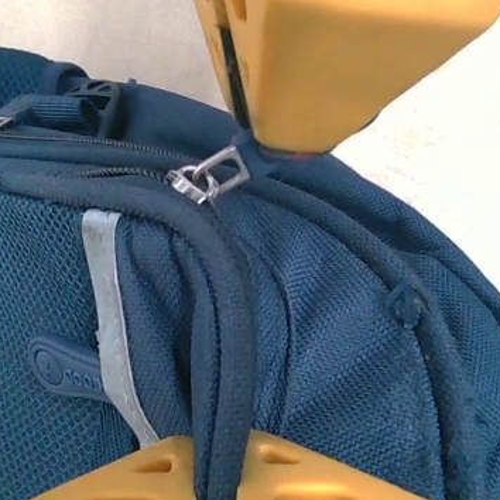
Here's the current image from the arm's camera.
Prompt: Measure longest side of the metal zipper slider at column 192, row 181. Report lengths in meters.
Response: 0.014 meters.

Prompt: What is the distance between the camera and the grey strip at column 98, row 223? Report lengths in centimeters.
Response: The grey strip at column 98, row 223 sits about 11.2 centimeters away.

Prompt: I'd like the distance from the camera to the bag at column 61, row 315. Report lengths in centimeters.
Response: Around 12.3 centimeters.

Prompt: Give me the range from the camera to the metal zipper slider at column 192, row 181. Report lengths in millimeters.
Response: Around 107 millimeters.

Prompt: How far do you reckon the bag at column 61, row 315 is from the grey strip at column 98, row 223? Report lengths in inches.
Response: Around 1.0 inches.

